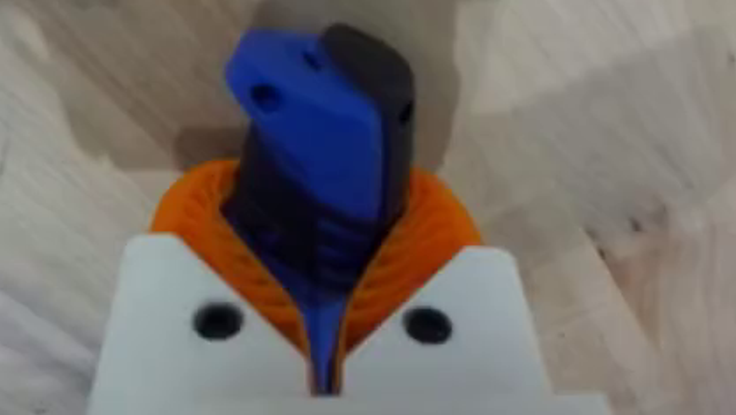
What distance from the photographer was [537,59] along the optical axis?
0.195m

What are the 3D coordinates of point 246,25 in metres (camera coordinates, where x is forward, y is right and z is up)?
(0.174, -0.034, 0.051)

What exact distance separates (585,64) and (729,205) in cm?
9.3

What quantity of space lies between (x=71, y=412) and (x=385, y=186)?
0.660 ft

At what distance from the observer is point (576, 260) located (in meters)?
0.257

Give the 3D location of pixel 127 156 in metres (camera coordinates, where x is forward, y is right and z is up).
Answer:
(0.197, -0.076, 0.016)

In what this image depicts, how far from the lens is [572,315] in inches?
11.02

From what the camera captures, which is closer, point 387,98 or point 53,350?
point 387,98

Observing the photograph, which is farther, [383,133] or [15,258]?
[15,258]

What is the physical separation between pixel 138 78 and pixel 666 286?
21.9 centimetres

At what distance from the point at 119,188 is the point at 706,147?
19.6 centimetres

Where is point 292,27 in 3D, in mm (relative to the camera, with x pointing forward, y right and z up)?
(176, -21, 50)

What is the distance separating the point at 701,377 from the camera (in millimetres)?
323

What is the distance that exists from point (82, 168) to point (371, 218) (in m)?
0.097

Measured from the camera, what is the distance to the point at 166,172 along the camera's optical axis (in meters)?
0.204

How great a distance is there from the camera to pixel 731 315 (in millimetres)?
293

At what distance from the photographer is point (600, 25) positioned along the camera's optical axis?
19.0cm

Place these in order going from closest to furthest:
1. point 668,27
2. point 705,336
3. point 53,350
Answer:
point 668,27
point 53,350
point 705,336

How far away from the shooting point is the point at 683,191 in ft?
0.789

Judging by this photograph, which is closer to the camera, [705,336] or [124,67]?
[124,67]

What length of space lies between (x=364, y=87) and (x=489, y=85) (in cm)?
4.9

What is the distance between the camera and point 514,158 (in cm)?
21.9

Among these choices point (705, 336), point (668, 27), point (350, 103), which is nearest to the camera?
point (350, 103)
